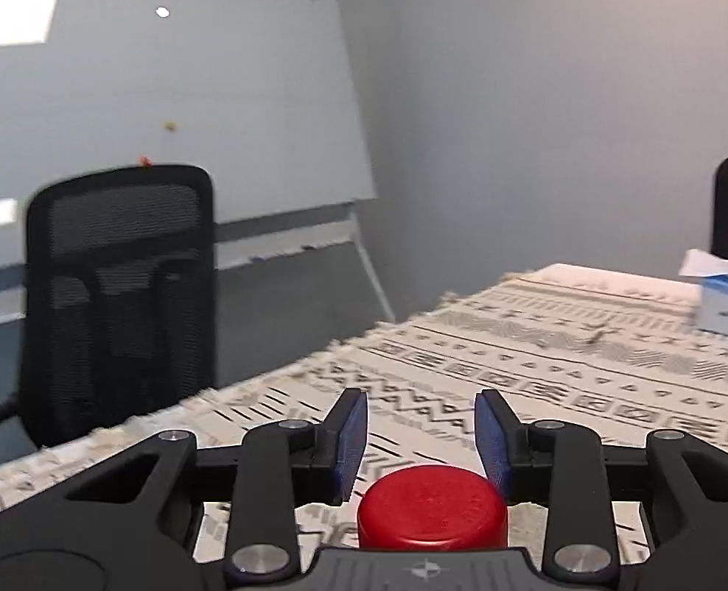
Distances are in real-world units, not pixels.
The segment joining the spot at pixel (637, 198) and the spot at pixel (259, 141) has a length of 1.49 m.
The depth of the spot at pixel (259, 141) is 2.14 m.
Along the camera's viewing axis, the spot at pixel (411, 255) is 2.67 m out.
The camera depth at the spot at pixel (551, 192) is 2.07 m.
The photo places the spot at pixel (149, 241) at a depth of 0.98 m.
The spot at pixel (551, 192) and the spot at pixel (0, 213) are 2.03 m apart.
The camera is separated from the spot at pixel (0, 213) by 1.48 m.
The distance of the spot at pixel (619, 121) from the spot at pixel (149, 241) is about 1.67 m.
